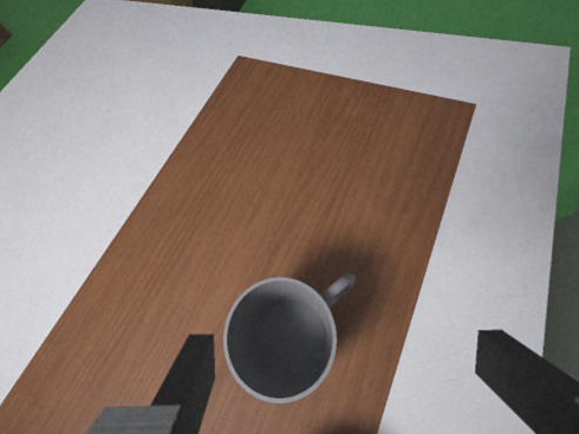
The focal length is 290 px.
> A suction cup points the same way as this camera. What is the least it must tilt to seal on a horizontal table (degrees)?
24
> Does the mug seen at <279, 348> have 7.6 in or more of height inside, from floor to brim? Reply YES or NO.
NO
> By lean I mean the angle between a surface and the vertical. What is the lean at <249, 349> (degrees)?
6
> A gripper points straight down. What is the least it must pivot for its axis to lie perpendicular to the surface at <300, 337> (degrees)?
0
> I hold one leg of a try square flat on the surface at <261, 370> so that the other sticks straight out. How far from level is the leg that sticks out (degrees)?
6
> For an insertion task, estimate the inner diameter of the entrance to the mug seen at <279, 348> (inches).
3.6
